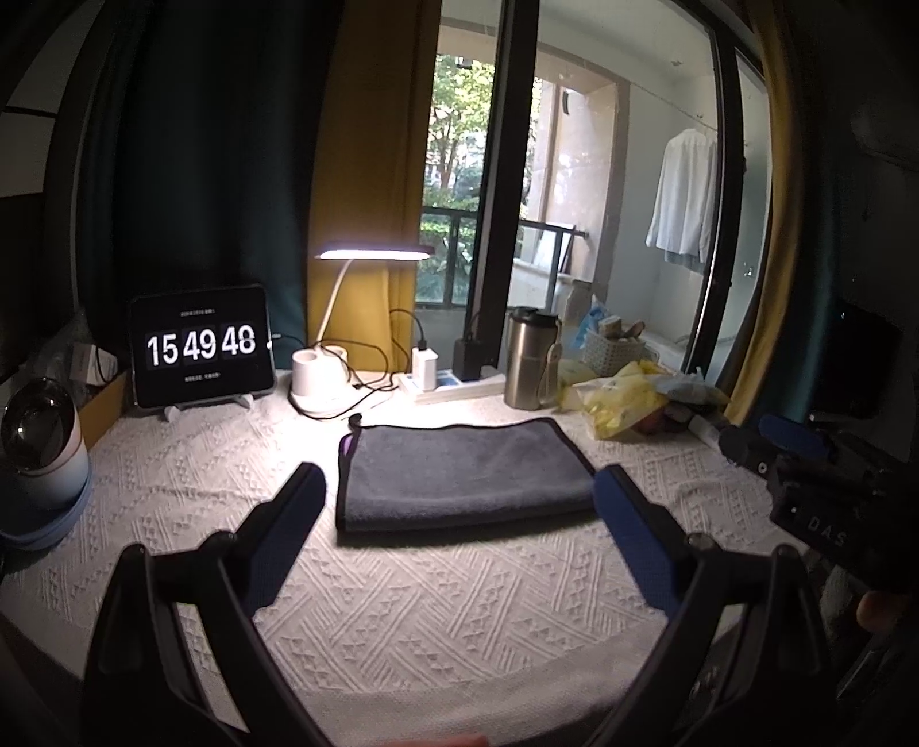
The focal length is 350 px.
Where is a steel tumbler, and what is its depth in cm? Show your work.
Position in the image: (532, 359)
Opposite edges: (507, 357), (557, 361)
Apparent span = sqrt((557 - 507)**2 + (361 - 357)**2) = 50 px
Actual span ~ 8.1 cm
Distance from the camera = focal length * actual span / apparent span = 350 * 8.1 / 50 = 56.7 cm
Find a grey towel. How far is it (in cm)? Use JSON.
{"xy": [466, 474], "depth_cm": 40.4}
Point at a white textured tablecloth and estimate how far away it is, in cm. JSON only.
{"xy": [402, 604], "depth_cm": 24.5}
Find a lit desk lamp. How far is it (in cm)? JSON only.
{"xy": [322, 374], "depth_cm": 52.2}
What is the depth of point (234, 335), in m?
0.484
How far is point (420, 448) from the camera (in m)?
0.443
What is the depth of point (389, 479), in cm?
37.7
